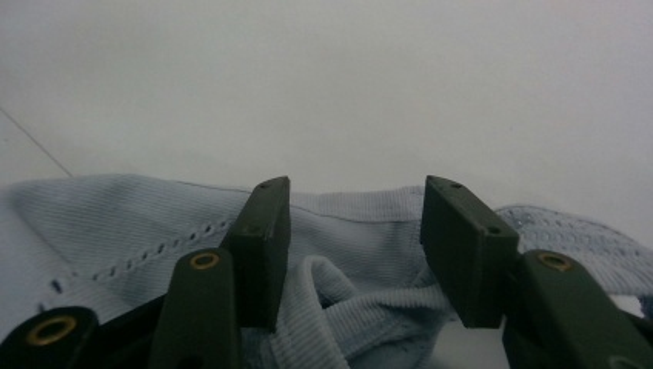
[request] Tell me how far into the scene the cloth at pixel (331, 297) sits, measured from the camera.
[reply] About 9.8 centimeters
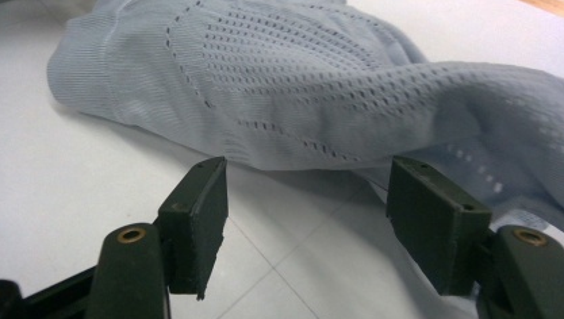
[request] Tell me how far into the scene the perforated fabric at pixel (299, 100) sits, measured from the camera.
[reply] About 13.6 centimeters
